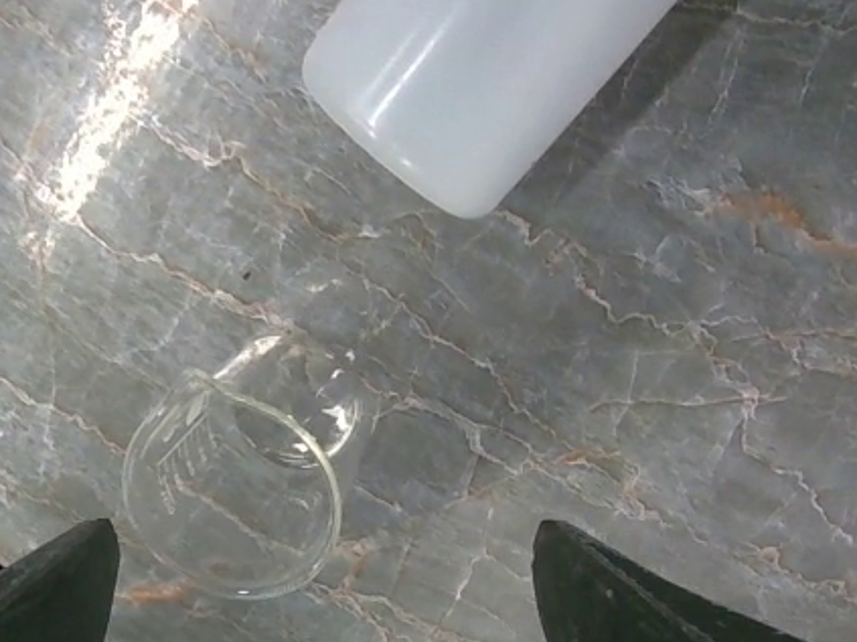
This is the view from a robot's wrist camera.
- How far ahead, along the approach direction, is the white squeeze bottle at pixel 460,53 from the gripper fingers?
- 0.088 m.
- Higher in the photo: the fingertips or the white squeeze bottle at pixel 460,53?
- The white squeeze bottle at pixel 460,53.
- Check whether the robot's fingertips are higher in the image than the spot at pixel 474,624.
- Yes.
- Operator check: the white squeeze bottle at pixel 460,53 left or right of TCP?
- Right.
